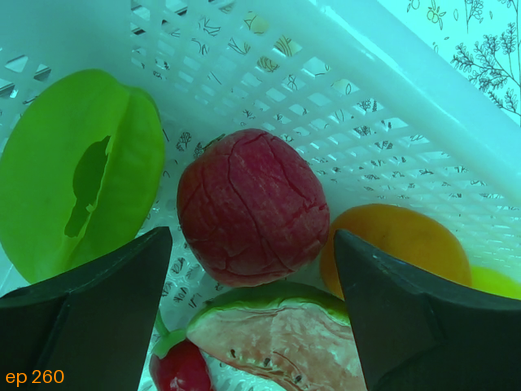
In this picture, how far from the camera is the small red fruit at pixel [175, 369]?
16.5 cm.
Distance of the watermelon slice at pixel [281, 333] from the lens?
16.6 cm.
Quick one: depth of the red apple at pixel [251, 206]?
11.6 cm.
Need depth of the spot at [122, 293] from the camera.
9.8 cm.
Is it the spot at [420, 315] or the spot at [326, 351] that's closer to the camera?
The spot at [420, 315].
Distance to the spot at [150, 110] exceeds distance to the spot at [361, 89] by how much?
2.5 cm.
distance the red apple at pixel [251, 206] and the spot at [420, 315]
6.3 cm.
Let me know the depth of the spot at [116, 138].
11.5 cm.
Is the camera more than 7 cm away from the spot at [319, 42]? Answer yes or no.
Yes.
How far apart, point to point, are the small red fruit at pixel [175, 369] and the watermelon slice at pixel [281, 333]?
5.8 cm.
